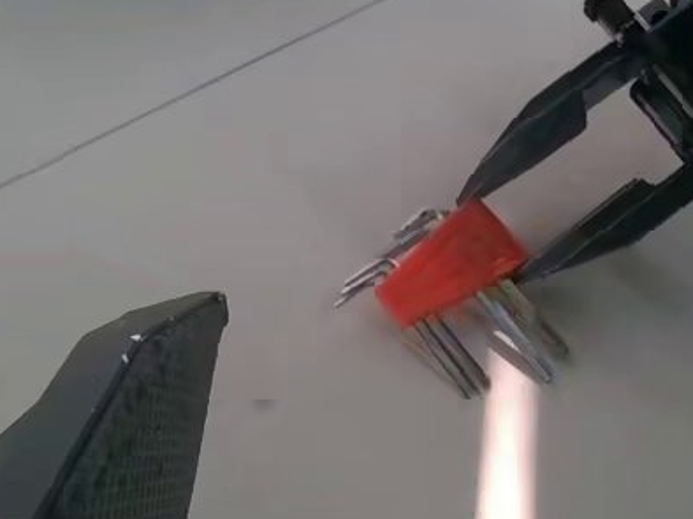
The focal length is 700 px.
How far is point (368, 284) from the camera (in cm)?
23.6
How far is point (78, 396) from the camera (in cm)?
6.6
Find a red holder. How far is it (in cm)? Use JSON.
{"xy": [474, 250], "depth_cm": 23.3}
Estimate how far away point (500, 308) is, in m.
0.23
